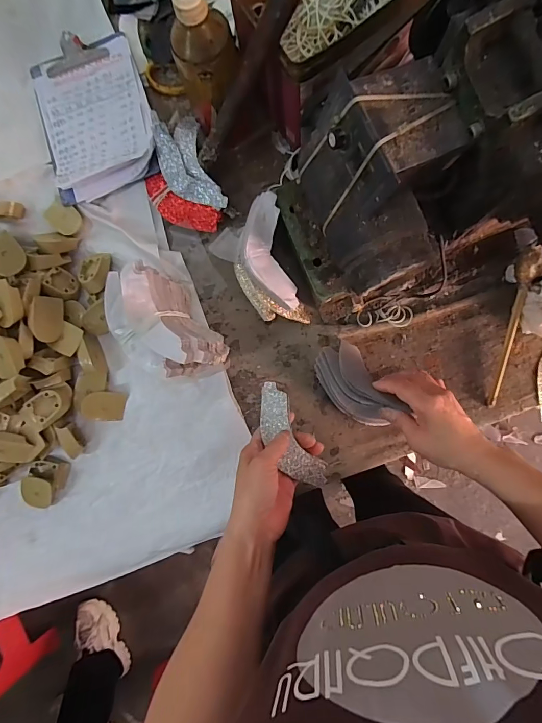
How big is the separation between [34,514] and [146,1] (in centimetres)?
73.1

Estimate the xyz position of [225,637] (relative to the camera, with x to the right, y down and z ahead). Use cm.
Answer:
(-3.7, 22.4, 30.9)

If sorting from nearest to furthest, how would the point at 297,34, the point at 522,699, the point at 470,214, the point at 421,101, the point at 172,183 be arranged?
1. the point at 522,699
2. the point at 421,101
3. the point at 470,214
4. the point at 297,34
5. the point at 172,183

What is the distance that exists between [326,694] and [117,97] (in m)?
0.675

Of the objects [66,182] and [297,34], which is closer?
[297,34]

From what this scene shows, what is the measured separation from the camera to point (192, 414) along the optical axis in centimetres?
52.8

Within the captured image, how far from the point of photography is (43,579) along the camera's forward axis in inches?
21.26

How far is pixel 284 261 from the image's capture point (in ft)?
1.736

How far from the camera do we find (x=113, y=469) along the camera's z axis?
534 millimetres

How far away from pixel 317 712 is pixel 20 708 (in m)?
1.815

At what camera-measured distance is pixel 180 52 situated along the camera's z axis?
398mm

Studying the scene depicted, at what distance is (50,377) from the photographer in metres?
0.511

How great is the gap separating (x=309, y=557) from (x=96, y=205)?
531mm

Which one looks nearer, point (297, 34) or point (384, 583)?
point (384, 583)

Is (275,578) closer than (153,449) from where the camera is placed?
Yes

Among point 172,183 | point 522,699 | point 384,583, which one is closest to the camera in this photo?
point 522,699

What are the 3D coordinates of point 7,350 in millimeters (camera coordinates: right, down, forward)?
(-327, -14, 475)

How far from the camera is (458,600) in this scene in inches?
9.29

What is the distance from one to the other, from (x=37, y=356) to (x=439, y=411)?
19.56 inches

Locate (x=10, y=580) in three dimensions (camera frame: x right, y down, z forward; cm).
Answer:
(-37.7, 31.7, 55.4)

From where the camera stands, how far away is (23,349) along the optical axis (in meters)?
0.486

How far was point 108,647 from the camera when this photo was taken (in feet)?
3.810

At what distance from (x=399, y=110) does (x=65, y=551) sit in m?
0.655
